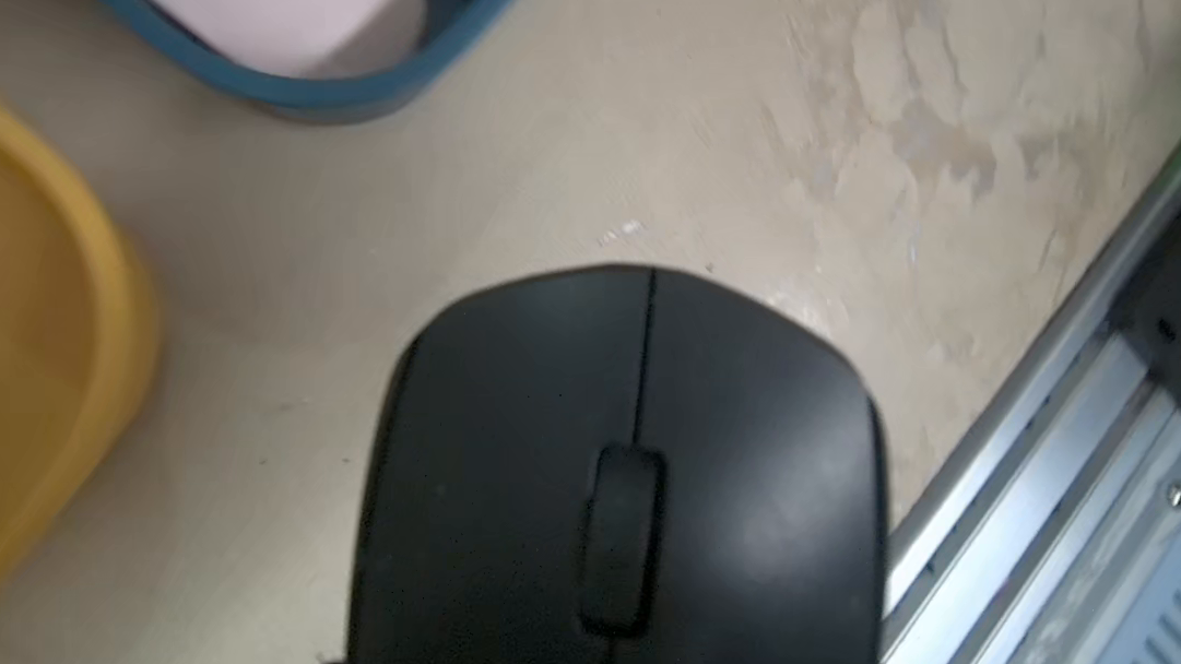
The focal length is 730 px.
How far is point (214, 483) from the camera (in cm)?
20.8
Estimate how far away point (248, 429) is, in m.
0.21
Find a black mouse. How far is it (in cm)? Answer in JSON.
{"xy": [621, 556], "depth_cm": 7.6}
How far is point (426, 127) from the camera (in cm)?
22.8
